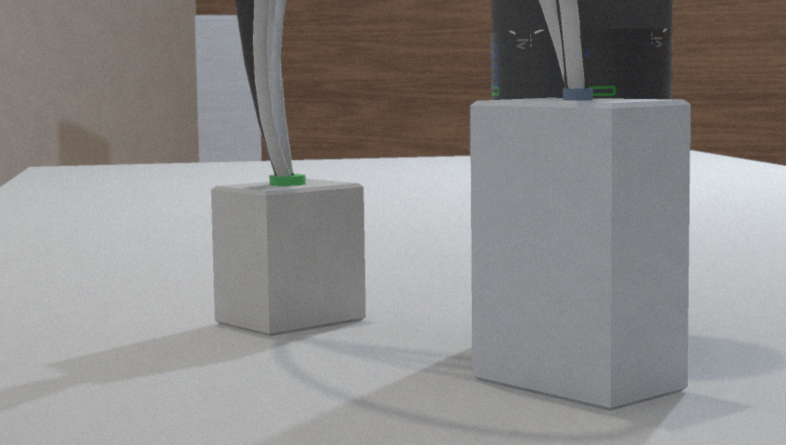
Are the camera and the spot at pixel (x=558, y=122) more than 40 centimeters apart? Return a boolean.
True

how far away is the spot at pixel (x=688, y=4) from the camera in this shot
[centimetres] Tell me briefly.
369 centimeters.

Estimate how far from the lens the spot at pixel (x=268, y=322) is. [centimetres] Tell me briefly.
71 centimeters or so.

